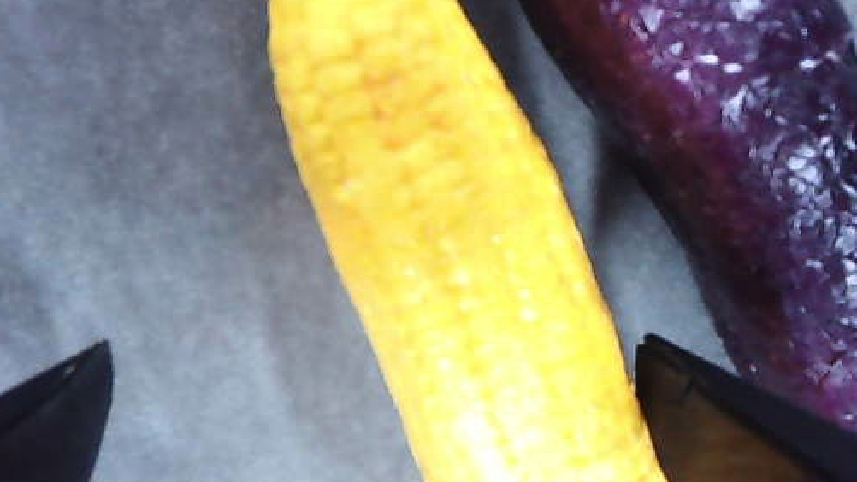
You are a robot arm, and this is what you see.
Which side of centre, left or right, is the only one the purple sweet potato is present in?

right

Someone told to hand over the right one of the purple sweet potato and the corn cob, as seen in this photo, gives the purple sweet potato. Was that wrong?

no

